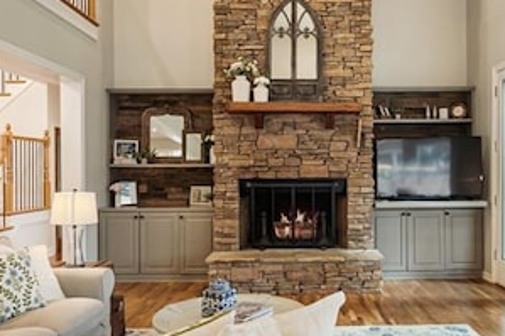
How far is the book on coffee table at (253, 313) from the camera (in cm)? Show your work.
Endpoints: (234, 317), (272, 308)
Physical size ≈ 22.8 cm
Size in the image = √((272 − 234)² + (317 − 308)²) = 39 px
Focal length ≈ 540 px
Depth = focal length × physical size / size in the image = 540 × 22.8 / 39 = 315.7 cm
